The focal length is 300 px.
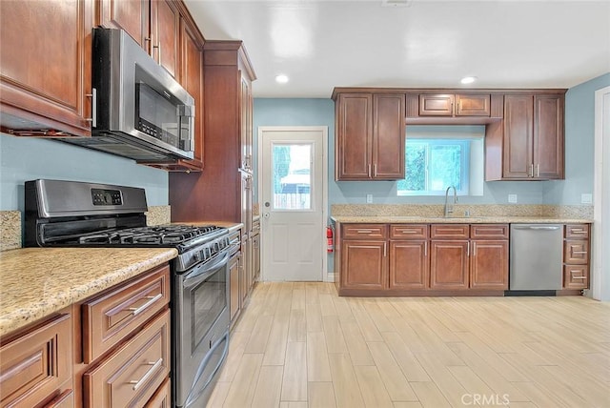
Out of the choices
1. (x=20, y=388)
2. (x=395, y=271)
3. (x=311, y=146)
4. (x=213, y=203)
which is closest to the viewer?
(x=20, y=388)

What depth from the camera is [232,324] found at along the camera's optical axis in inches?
97.7

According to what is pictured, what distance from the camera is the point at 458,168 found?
423cm

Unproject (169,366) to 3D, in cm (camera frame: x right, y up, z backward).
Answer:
(-59, -71, -132)

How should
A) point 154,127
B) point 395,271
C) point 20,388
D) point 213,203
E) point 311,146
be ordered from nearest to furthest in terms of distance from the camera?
point 20,388, point 154,127, point 213,203, point 395,271, point 311,146

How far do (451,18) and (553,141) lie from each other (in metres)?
2.56

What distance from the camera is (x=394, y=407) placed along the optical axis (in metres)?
1.64

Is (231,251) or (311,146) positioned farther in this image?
(311,146)

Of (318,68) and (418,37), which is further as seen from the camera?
(318,68)

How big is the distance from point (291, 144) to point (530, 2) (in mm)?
2785

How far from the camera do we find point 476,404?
1672 mm

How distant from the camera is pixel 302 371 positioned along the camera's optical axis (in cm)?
200

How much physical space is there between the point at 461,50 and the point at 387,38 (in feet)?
2.50

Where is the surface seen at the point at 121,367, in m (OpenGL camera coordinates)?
(-0.59, -0.52, -0.96)

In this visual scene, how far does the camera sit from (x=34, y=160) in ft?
4.55

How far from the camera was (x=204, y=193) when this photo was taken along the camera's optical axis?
270 cm

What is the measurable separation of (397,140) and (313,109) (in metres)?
1.23

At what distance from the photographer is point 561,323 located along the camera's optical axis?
109 inches

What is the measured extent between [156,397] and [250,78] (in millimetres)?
2988

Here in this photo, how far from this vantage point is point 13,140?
1.29 meters

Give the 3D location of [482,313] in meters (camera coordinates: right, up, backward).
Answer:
(1.79, -1.10, -3.03)

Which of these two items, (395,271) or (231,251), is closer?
(231,251)

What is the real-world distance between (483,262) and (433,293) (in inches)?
26.6
